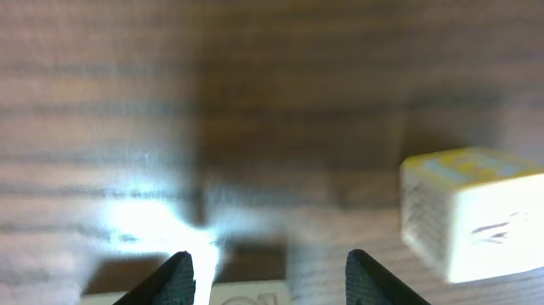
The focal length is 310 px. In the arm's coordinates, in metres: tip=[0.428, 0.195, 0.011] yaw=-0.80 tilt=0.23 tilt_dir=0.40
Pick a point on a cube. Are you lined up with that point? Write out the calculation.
Cube: at (478, 193)
Going straight down, the gripper lands at: (261, 244)
Error right in the image ≈ 0.056 m
Error up in the image ≈ 0.029 m
Image right, in the arm's axes = (cos(yaw), sin(yaw)) = (cos(-0.80), sin(-0.80)) = (0.697, -0.717)
Image up, in the arm's axes = (-sin(yaw), cos(yaw)) = (0.717, 0.697)
Move = error right × image right + error up × image up = 0.056 × (0.697, -0.717) + 0.029 × (0.717, 0.697) = (0.060, -0.020) m
Target = tip + move = (0.428, 0.195) + (0.060, -0.020) = (0.488, 0.175) m
Distance to move = √(0.060² + (-0.020)²) = 0.063 m
Lined up (within 0.02 m)? 0.063 ≥ 0.02, so no
